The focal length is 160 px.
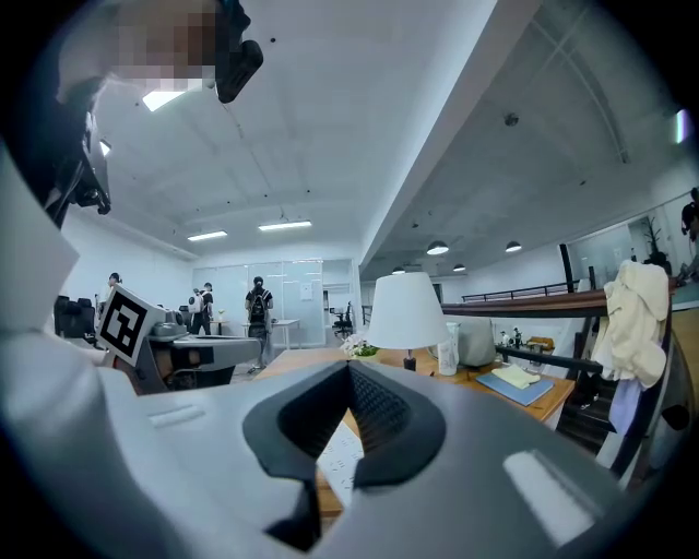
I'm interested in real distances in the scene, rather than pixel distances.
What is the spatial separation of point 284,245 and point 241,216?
1.554 meters

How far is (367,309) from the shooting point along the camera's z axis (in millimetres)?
4559

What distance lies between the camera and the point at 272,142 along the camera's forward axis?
2.172 m

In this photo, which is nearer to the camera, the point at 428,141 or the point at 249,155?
the point at 428,141

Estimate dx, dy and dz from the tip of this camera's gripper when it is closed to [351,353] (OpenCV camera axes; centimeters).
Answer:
(1.2, 24.0, 51.0)

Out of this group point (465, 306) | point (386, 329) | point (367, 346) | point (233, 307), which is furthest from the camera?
point (233, 307)

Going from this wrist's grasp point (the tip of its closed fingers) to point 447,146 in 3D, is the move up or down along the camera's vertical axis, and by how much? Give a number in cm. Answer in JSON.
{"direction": "up", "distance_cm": 106.6}

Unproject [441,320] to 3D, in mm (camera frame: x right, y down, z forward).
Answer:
(211, 96, 345)

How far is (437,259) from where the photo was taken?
5702 mm

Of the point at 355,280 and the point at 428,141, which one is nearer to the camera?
the point at 428,141

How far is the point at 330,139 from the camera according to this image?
2.259 meters

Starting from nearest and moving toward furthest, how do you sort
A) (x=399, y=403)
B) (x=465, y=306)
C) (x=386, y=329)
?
1. (x=399, y=403)
2. (x=386, y=329)
3. (x=465, y=306)

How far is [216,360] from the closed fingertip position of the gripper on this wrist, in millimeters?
144

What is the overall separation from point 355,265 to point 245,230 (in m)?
3.504

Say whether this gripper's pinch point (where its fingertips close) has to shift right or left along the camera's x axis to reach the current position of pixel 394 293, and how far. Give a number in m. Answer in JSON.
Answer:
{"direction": "right", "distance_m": 0.109}

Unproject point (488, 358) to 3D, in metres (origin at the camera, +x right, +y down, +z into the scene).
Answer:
(0.501, 0.289, 0.457)

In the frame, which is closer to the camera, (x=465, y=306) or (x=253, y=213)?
(x=465, y=306)

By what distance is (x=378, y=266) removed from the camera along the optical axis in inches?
234.34

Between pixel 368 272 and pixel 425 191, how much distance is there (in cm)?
338.2

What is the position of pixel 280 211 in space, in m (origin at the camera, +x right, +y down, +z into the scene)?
(-1.949, -1.890, 4.219)

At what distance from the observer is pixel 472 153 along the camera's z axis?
1873mm

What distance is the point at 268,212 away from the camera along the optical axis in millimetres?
4189

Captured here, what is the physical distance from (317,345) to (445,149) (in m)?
4.341

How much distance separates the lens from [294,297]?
13.895 feet

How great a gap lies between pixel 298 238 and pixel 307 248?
0.410m

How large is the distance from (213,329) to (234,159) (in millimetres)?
4151

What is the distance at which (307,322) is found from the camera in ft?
13.570
